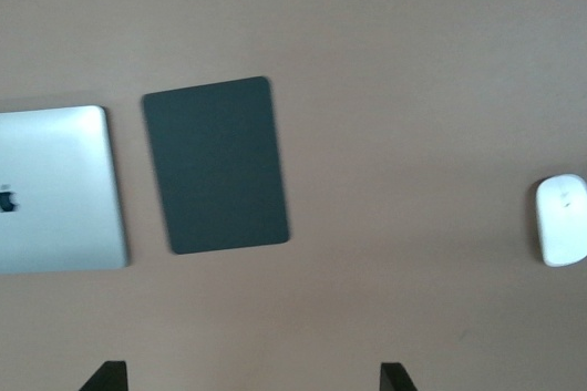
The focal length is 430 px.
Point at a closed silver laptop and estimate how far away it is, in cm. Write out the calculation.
Location: (23, 189)
Edges: (18, 112), (25, 272)
Span in the image = √((25 - 18)² + (272 - 112)²) = 160 px
Real span ≈ 21.5 cm
Distance = focal length · real span / span in the image = 430 · 21.5 / 160 = 57.8 cm
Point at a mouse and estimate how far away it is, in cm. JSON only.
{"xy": [565, 219], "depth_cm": 50.4}
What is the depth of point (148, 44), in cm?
51.5
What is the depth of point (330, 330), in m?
0.59
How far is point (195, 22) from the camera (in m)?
0.51
